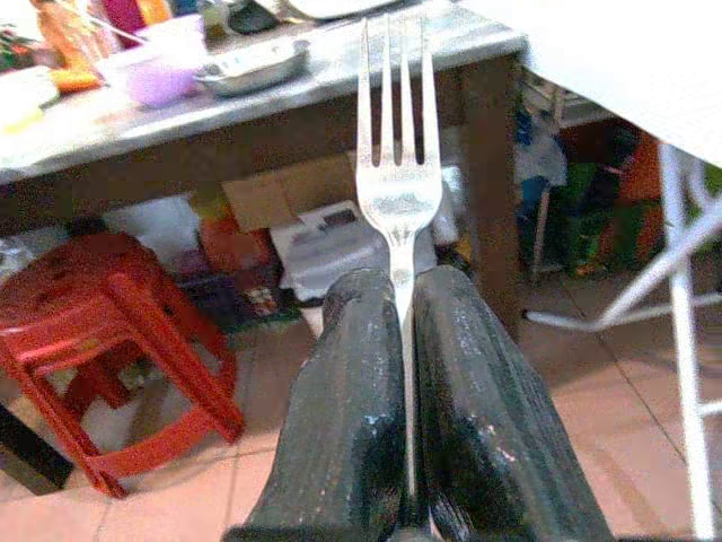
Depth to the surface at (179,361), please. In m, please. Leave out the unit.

0.902

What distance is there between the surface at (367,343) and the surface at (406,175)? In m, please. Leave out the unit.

0.061

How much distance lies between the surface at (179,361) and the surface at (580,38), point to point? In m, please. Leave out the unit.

0.838

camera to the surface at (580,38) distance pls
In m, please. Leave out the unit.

0.426

